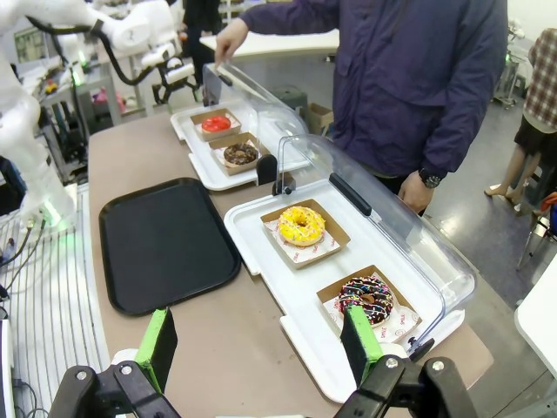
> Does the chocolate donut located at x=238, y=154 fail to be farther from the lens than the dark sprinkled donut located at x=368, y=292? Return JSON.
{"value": "no"}
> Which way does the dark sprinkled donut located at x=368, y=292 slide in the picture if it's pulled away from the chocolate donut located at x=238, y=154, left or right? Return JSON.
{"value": "right"}
